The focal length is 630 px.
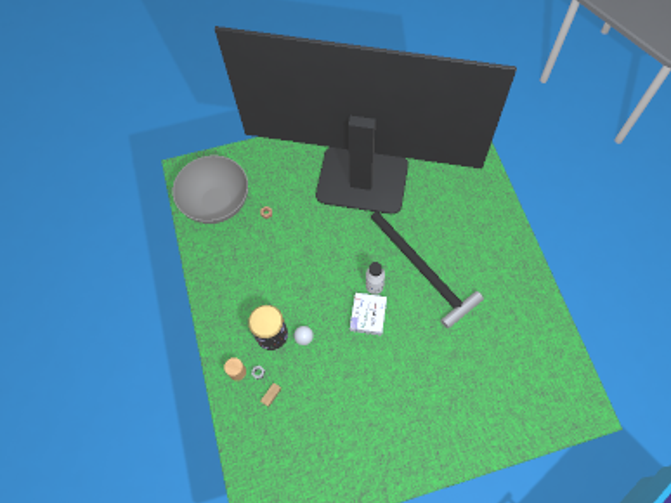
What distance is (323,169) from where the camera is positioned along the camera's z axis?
160.4cm

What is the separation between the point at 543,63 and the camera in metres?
2.488

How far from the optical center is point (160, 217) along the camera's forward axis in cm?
226.7

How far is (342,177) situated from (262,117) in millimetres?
279

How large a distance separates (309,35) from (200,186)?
49.11 inches

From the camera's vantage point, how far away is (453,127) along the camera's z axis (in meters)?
1.313

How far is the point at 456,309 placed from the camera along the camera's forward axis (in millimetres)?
1427

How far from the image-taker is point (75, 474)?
193.1cm

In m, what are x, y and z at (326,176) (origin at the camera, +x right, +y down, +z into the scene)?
(-0.022, -0.192, 1.596)

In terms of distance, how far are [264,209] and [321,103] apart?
1.139 ft

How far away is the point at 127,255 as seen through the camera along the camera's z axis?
221.2 centimetres

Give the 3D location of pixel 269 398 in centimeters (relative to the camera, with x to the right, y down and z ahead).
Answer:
(-14.3, 31.8, 137.6)

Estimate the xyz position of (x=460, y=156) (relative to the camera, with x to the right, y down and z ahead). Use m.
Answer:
(0.284, -0.215, 1.410)

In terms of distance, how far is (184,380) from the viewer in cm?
203.1

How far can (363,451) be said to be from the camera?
133.6 cm

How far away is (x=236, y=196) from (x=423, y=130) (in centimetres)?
51.4

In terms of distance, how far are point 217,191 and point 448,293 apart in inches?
24.82
